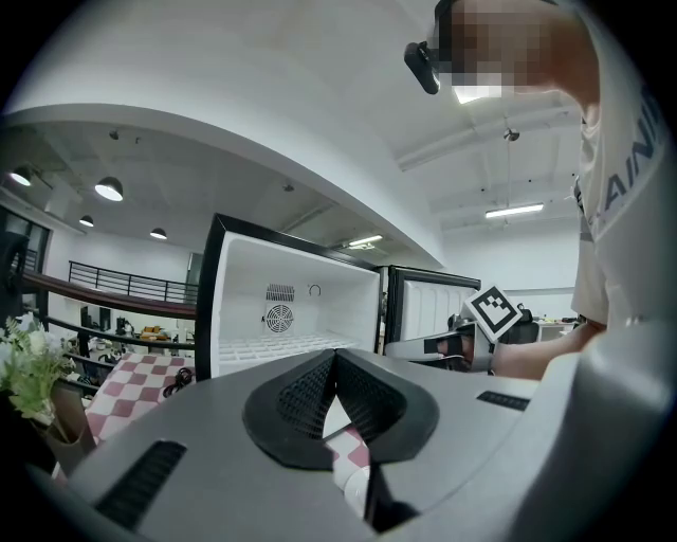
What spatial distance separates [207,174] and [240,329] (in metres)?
3.112

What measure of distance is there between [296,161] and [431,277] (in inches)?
50.19

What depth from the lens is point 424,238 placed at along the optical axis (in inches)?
113.82

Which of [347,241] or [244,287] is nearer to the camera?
[244,287]

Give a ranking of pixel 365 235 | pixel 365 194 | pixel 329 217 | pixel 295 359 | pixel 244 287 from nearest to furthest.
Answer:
1. pixel 295 359
2. pixel 244 287
3. pixel 365 194
4. pixel 329 217
5. pixel 365 235

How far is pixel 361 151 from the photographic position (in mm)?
1722

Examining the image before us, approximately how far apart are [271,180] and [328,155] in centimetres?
153.4

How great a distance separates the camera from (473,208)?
284.7 centimetres

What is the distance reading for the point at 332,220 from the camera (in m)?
3.770

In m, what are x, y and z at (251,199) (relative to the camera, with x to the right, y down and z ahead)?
(-1.697, -1.469, 2.881)

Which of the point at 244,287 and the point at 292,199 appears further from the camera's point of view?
the point at 292,199

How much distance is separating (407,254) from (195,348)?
193.59 inches

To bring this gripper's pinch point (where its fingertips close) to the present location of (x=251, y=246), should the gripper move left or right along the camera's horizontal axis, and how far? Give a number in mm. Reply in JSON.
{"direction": "left", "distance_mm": 133}

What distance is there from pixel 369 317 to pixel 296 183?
9.129 feet

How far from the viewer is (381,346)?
40.6 cm

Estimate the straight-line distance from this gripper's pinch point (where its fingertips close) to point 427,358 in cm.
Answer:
13.2

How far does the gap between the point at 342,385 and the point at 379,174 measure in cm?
241.0

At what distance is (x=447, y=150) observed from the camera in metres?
1.780

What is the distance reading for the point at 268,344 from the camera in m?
0.321

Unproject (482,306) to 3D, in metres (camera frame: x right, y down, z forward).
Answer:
(0.186, 0.044, 0.156)

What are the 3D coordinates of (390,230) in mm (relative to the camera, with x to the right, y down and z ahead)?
(810, -599, 2201)

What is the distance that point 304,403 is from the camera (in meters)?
0.070

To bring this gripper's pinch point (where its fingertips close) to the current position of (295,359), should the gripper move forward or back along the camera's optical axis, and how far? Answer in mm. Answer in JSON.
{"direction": "back", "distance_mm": 21}

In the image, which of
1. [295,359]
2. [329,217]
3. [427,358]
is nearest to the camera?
[295,359]

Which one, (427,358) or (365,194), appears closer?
(427,358)

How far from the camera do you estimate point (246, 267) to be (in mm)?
361

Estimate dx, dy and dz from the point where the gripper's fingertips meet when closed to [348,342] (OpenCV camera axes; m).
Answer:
(0.030, 0.139, 0.303)
